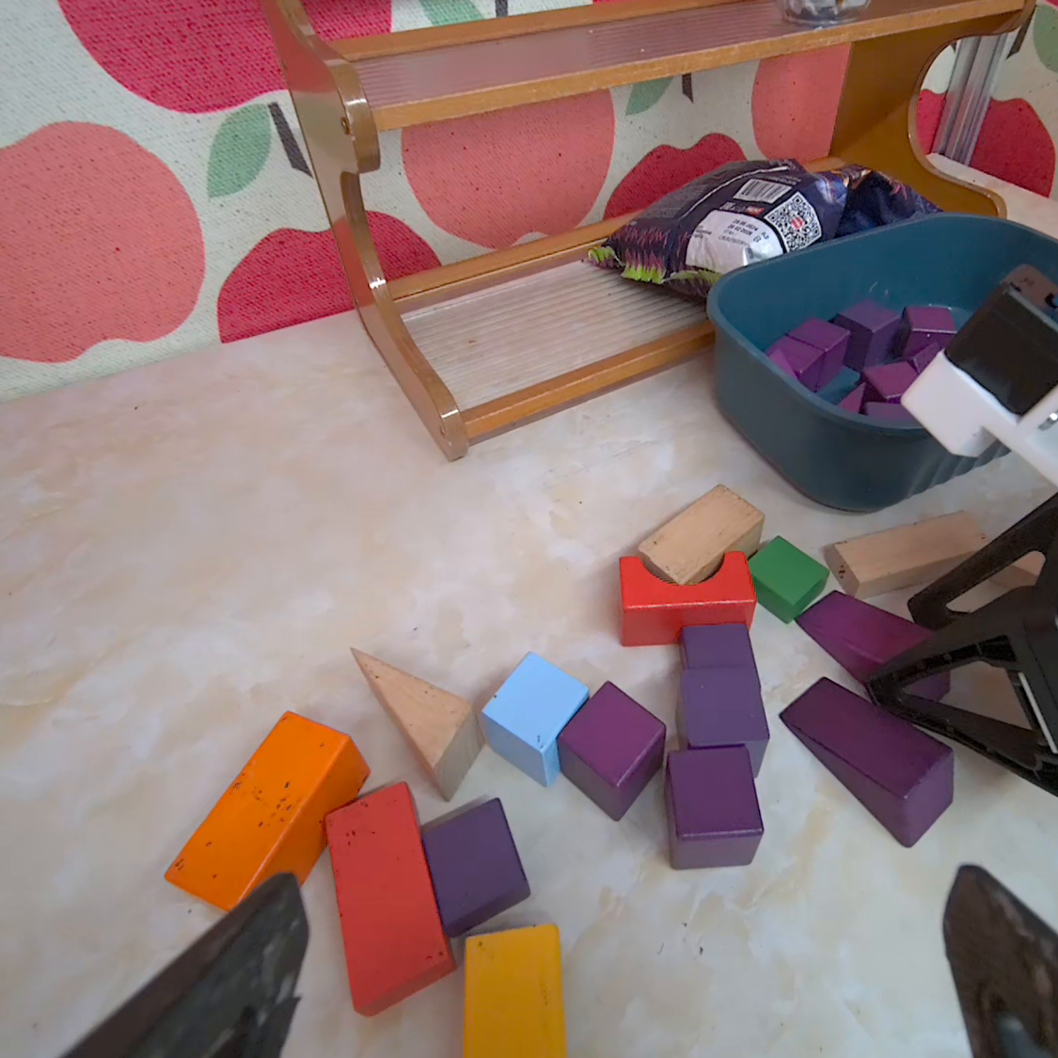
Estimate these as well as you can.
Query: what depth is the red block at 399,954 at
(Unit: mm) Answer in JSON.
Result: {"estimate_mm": 198}
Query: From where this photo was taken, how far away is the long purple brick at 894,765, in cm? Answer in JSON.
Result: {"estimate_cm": 23.1}
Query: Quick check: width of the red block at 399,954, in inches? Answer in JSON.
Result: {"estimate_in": 1.2}
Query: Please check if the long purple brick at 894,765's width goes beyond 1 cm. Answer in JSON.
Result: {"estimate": true}
